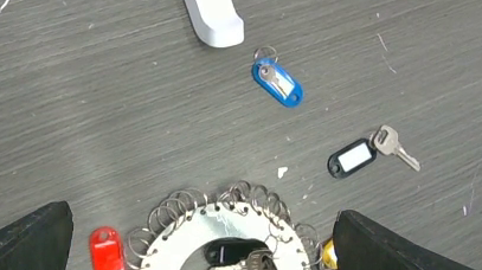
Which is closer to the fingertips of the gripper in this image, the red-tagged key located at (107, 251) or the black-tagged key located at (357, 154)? red-tagged key
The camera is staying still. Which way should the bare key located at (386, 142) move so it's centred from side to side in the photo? left
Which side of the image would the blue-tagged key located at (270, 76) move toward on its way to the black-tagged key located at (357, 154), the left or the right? right
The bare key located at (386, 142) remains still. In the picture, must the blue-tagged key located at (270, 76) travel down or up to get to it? down
